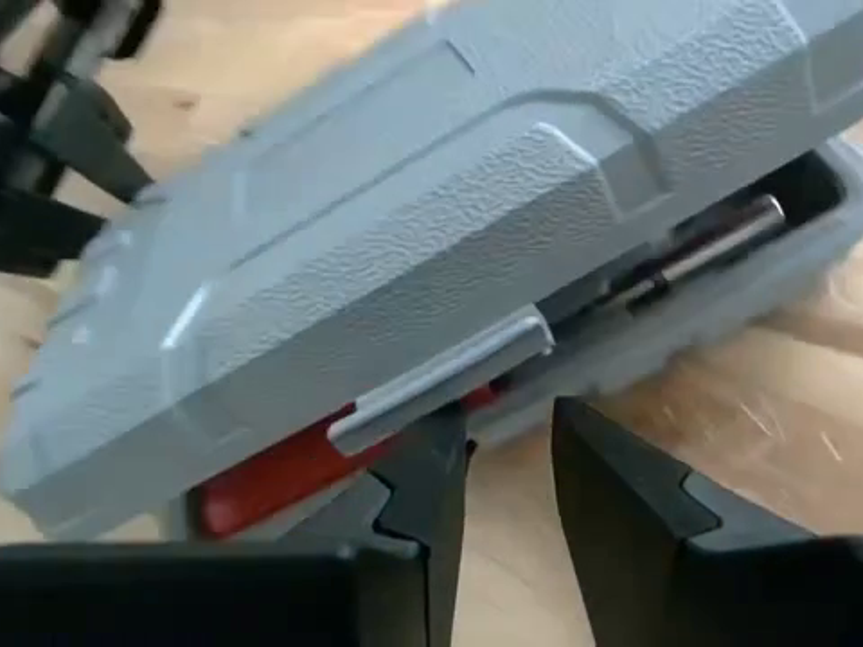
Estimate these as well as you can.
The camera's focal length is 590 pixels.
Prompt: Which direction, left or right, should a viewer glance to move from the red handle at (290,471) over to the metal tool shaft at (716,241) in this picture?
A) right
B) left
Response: A

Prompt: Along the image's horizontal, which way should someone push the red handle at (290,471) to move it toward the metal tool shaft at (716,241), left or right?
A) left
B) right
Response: B

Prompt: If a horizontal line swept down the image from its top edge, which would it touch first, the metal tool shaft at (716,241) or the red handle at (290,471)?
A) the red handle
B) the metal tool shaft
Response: B

